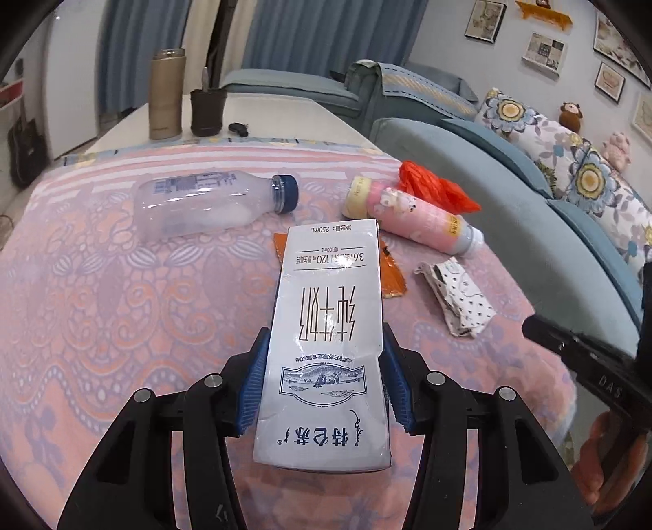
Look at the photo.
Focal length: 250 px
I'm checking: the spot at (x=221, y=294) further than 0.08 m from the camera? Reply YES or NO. YES
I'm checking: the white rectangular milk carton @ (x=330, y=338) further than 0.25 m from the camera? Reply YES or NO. NO
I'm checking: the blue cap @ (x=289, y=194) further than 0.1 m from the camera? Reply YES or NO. YES
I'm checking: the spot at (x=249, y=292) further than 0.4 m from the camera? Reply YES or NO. NO
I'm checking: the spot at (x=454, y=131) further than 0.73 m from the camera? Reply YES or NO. YES
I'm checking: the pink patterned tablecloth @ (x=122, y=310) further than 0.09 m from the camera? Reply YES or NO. YES
